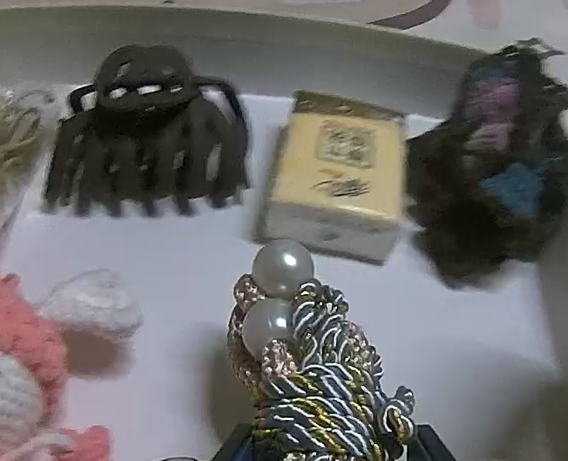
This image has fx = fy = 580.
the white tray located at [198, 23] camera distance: 26.9 cm
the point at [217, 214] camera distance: 24.5 cm
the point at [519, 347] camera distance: 22.4 cm
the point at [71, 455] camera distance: 15.8 cm
